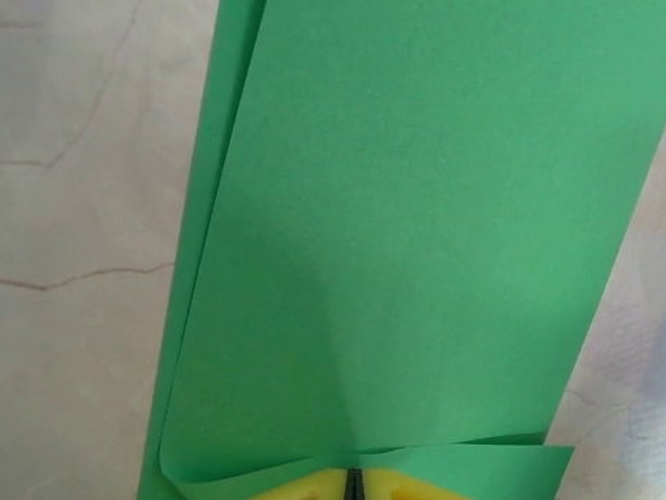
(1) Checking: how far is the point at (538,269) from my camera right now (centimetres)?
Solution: About 10.9 cm.
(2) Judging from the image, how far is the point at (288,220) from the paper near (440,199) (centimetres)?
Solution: About 2.8 cm.
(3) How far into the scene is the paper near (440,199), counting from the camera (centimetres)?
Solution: That's 8.7 cm.
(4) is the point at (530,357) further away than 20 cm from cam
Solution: no
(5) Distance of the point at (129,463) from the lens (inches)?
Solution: It's roughly 2.6 in from the lens.
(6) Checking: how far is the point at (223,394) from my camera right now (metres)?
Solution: That's 0.072 m.
